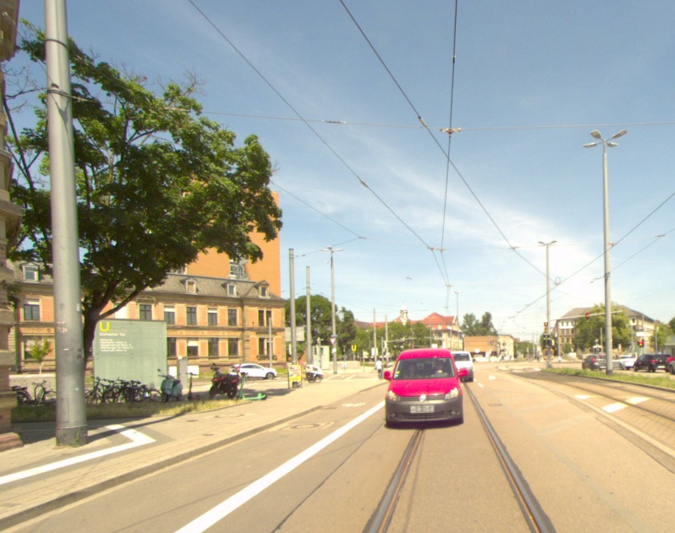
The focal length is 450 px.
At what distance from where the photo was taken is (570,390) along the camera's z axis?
17071 millimetres

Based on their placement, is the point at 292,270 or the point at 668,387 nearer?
the point at 668,387

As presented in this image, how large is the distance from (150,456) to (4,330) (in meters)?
3.02

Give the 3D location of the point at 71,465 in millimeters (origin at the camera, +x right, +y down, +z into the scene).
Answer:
(-3980, 3180, 7972)

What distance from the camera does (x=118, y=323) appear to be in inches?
1149

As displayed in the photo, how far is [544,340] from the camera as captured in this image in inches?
1537

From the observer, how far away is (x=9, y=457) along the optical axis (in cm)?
861

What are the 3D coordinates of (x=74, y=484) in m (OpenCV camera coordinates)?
(-3.38, 2.98, 6.77)

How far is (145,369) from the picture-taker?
2919 centimetres

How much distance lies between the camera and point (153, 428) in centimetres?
1212

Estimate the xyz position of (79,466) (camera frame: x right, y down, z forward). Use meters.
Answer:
(-3.82, 3.15, 7.85)

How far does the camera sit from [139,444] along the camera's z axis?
9.56m

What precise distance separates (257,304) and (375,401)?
2203 inches

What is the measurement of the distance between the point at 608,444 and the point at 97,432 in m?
11.5

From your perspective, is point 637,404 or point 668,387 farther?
point 668,387

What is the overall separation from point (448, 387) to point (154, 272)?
11469 millimetres

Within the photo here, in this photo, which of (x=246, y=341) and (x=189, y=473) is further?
(x=246, y=341)

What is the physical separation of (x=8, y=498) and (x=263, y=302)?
6663cm

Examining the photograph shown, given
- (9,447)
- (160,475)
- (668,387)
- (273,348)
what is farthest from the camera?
(273,348)

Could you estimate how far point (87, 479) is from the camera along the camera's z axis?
23.2 feet

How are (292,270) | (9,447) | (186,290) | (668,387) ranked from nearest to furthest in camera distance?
(9,447) < (668,387) < (292,270) < (186,290)

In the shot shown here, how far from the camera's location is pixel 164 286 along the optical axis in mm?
18305

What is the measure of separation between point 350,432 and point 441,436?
239 cm
